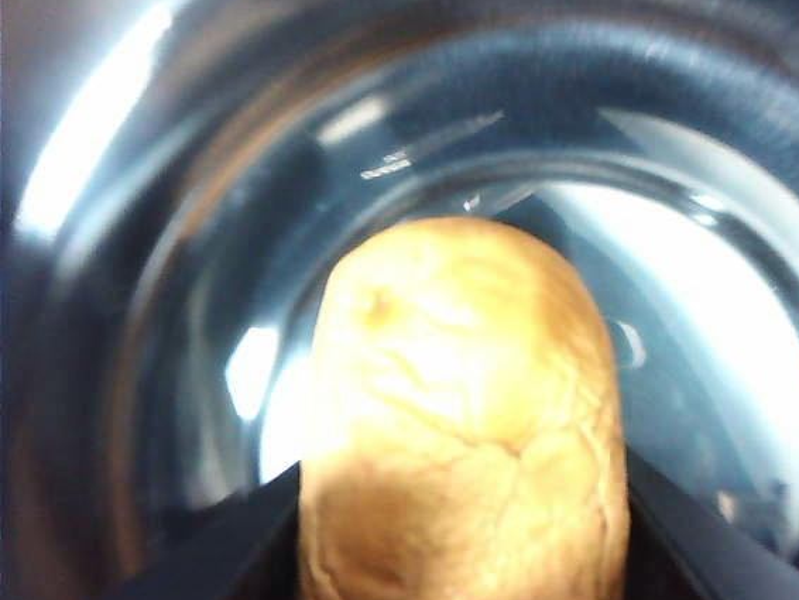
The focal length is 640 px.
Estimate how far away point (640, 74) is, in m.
0.133
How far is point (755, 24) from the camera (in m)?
0.122
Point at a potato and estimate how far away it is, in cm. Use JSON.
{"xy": [459, 445], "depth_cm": 8.9}
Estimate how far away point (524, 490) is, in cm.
8.9
